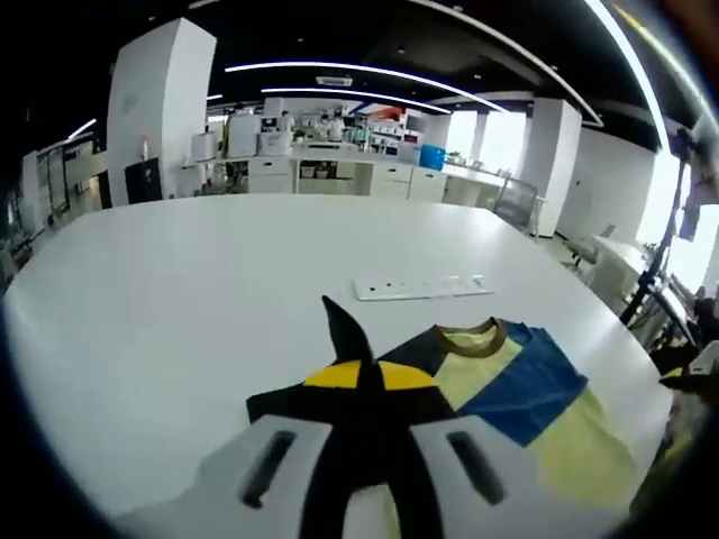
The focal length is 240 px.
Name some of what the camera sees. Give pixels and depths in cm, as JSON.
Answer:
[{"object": "shirt", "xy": [528, 393], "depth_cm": 23.8}, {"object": "white strip", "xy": [424, 288], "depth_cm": 44.1}, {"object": "white table", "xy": [169, 303], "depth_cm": 29.2}]

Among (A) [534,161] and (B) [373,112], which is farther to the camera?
(B) [373,112]

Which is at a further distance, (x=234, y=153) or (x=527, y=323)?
(x=234, y=153)

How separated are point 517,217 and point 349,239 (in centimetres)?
254.1

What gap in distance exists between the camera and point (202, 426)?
15.9 centimetres

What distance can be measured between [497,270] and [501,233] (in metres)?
0.361

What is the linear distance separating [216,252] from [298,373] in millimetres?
361

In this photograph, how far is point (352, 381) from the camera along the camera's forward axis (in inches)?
3.54

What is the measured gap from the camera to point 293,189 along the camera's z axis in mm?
2266

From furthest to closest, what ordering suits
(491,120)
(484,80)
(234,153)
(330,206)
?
(491,120), (484,80), (234,153), (330,206)

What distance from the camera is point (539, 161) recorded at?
3.119 meters

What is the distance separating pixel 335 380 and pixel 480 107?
6.799 m

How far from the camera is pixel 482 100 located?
13.367 feet

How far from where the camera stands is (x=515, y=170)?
401.3 cm

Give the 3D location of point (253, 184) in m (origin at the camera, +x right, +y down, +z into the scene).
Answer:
(-1.076, -0.749, 1.934)

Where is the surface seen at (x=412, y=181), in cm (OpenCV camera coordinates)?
(44.1, -84.4, 226.2)

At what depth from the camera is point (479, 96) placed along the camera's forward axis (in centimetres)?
409.0

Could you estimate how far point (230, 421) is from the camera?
17.6cm
